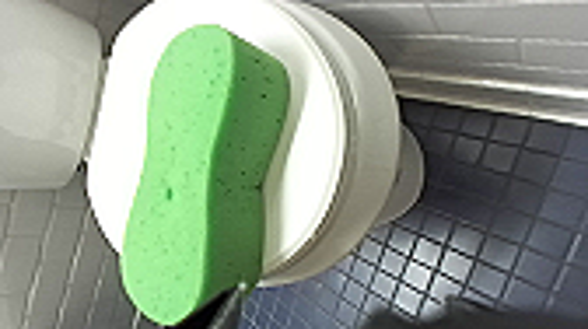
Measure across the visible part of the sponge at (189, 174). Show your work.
True size ≈ 9.9 cm
Opposite edges: (146, 167), (260, 186)
Size in pixels = sqrt((260 - 146)^2 + (186 - 167)^2) = 116 px
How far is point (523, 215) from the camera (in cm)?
51.0
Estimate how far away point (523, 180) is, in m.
0.516
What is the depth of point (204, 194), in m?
0.215
